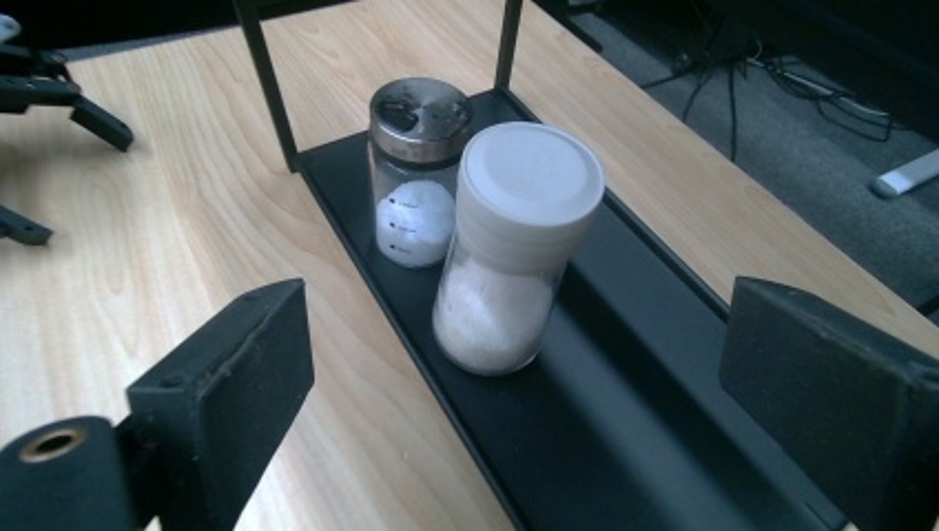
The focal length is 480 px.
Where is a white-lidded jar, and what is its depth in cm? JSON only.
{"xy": [530, 184], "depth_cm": 18.1}
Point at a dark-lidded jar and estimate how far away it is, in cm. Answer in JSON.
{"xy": [419, 107], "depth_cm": 25.1}
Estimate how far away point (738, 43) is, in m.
1.614
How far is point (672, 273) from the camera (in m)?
0.338
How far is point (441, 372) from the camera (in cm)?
28.1
